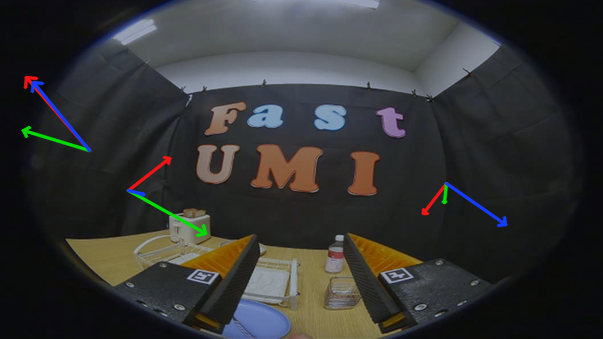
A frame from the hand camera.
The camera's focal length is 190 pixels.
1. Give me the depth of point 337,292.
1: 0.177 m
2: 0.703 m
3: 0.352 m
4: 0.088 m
3
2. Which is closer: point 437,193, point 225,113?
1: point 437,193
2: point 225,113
1
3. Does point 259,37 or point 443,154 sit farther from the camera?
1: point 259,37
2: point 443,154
1
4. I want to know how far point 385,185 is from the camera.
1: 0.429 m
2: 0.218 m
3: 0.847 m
3
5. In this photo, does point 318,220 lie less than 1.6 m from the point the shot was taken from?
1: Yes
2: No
1
